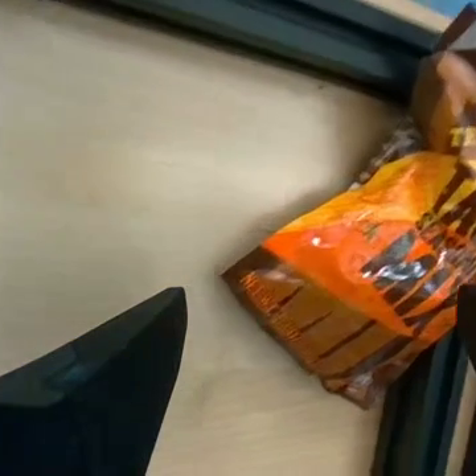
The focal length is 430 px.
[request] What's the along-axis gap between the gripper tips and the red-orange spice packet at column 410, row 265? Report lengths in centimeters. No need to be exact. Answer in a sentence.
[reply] Only counting the approach direction, the red-orange spice packet at column 410, row 265 is forward of the fingertip plane by 3 centimeters.
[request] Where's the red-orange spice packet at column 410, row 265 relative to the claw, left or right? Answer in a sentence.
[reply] The lateral correction needed for the red-orange spice packet at column 410, row 265 is to the right.
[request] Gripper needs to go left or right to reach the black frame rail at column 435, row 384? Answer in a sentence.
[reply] For alignment with the black frame rail at column 435, row 384, the direction of travel is right.
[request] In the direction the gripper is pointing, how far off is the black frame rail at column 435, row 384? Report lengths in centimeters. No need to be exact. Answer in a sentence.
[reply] Along the tool axis, the black frame rail at column 435, row 384 sits beyond the tool tip by 5 centimeters.
